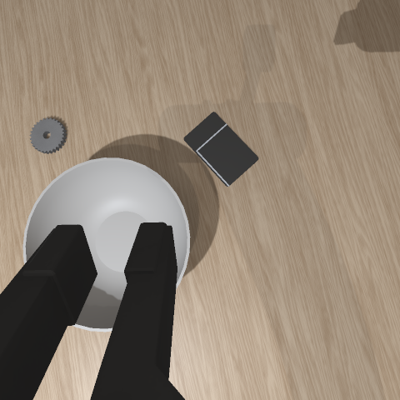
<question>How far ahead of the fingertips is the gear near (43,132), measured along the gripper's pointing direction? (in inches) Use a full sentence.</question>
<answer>In the gripper's forward direction, the gap from the tips to the gear near (43,132) measures 12.6 inches.</answer>
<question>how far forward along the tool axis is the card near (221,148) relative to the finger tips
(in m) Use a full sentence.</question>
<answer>The card near (221,148) lies ahead of the gripper tips, along the gripper axis, by 0.294 meters.</answer>
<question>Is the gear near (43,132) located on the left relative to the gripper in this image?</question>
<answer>yes</answer>
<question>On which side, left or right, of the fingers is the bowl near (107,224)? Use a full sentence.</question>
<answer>Relative to the end effector, the bowl near (107,224) falls on the left.</answer>
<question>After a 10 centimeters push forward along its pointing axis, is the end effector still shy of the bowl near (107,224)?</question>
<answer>yes</answer>
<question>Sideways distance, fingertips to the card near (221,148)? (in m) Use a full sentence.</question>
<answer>Seen from the wrist camera, the card near (221,148) is offset from the fingertips by 0.037 meters to the right.</answer>
